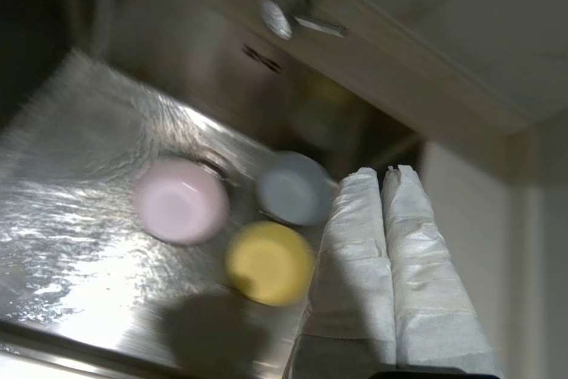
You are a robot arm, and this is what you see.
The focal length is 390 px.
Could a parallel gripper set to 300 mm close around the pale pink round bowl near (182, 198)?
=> yes
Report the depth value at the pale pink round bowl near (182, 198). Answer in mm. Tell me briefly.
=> Approximately 593 mm.
